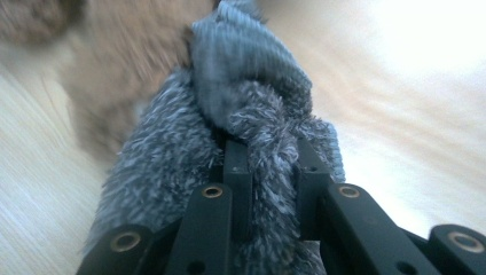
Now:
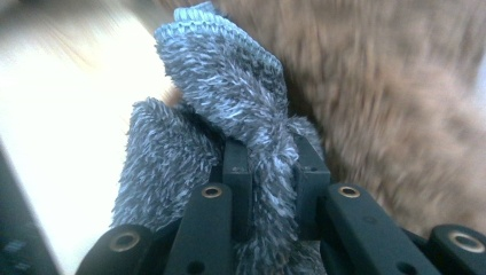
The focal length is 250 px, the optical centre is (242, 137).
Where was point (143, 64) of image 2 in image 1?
out of view
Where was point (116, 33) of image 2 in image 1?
out of view
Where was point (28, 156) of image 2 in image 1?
out of view
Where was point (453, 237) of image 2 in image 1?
on the gripper
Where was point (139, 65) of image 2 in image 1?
out of view
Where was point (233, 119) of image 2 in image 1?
moved
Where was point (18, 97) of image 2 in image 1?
out of view
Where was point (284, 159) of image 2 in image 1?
moved
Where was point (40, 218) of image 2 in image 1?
out of view
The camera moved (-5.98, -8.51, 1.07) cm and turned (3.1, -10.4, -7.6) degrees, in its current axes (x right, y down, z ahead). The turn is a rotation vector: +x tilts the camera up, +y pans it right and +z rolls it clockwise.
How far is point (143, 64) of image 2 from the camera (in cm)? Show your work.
Same point in image 1: out of view, so can't triangulate
Estimated depth ≈ 21.4 cm
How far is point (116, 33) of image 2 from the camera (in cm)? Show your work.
Same point in image 1: out of view, so can't triangulate
Estimated depth ≈ 23.1 cm
